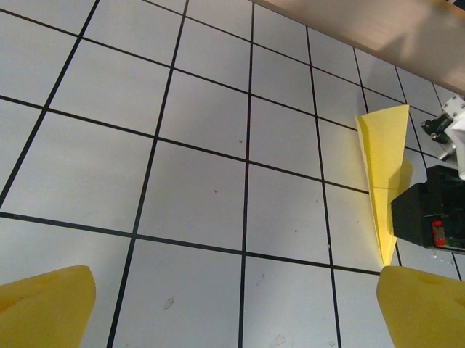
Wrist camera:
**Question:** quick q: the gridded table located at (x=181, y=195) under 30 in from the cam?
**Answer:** yep

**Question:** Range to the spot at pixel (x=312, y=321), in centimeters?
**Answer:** 26.3

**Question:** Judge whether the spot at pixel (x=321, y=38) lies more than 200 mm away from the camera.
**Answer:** yep

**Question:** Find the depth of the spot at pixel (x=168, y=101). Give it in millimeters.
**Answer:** 311

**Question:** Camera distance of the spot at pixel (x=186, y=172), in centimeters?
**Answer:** 28.1

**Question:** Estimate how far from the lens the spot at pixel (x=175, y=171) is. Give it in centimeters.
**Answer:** 27.7

